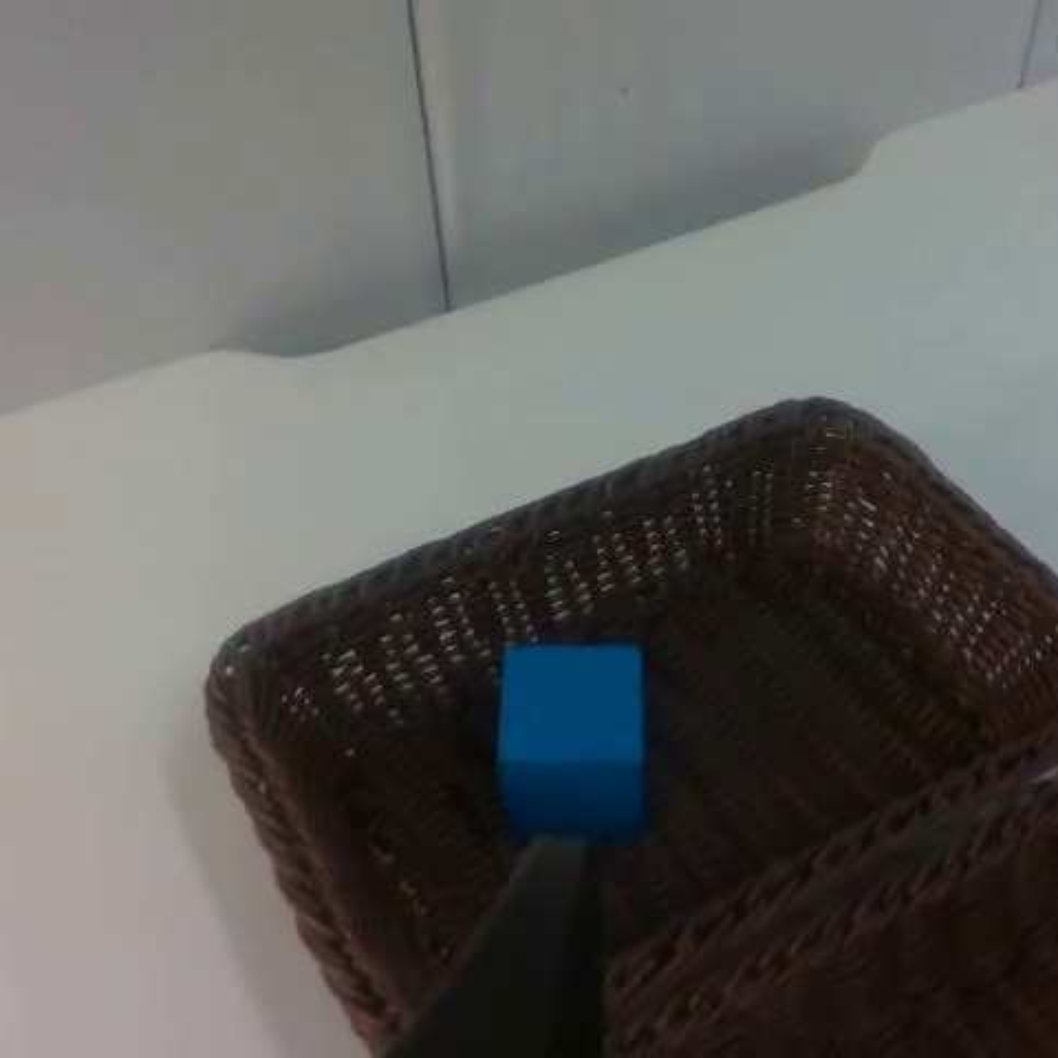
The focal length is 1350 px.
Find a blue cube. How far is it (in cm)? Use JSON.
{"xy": [571, 699], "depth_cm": 46.4}
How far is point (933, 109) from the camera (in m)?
0.848
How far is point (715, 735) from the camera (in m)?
0.519
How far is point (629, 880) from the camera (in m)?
0.477
